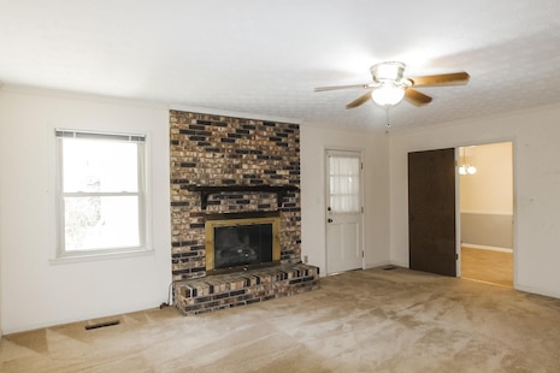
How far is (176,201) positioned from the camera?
178 inches

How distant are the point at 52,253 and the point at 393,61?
3855 mm

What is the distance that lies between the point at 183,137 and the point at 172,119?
0.82 feet

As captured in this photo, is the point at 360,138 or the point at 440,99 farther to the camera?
the point at 360,138

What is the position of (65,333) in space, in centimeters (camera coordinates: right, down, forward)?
(-211, 146, 361)

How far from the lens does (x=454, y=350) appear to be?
3.05 meters

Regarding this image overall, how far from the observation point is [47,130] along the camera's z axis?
3.87 metres

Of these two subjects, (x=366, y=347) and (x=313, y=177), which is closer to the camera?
(x=366, y=347)

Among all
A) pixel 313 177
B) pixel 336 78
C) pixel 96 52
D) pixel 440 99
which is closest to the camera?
pixel 96 52

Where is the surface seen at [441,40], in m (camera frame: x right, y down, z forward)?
(1.16, -1.05, 2.59)

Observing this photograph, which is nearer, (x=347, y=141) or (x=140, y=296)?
(x=140, y=296)

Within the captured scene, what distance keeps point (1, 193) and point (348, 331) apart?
12.1ft

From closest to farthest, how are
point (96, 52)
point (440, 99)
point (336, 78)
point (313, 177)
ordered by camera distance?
point (96, 52) < point (336, 78) < point (440, 99) < point (313, 177)

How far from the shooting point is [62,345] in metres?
3.33

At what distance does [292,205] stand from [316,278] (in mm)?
1135

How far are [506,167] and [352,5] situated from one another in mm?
7437

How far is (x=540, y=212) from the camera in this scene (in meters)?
4.67

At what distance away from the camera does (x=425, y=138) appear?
6.09 m

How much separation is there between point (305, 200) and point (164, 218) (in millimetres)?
2164

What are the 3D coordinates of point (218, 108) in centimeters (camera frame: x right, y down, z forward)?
(-79, -100, 471)

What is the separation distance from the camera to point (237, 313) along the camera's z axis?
4117 millimetres

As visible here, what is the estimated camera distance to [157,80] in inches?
138

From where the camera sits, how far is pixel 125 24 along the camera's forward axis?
2369 mm
